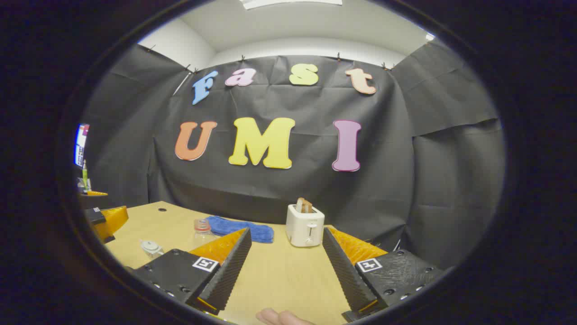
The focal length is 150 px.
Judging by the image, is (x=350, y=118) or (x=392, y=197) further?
(x=350, y=118)

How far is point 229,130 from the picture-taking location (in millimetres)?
840

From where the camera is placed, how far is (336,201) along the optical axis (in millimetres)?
724

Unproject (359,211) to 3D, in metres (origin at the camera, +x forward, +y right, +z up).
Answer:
(0.667, 0.368, -0.272)

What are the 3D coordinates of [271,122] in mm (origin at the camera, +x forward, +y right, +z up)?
(806, -110, 286)

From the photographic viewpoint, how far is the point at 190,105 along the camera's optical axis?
93.3cm

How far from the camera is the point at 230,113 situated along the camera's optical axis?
0.86m

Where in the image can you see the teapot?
[151, 247]

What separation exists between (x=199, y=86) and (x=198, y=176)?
98.1cm

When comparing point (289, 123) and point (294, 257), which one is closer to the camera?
point (294, 257)

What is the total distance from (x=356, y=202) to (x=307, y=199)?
26.2 cm

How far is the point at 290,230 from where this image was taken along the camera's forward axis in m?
0.57

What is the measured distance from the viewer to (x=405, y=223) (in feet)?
1.72

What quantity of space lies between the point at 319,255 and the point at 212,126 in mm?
1029

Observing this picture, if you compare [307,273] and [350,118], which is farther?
[350,118]

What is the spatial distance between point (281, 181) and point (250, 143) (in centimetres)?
30.1

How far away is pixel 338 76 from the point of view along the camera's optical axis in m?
0.84

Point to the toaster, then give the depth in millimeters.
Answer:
[305, 225], 491 millimeters

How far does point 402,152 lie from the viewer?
61.5cm
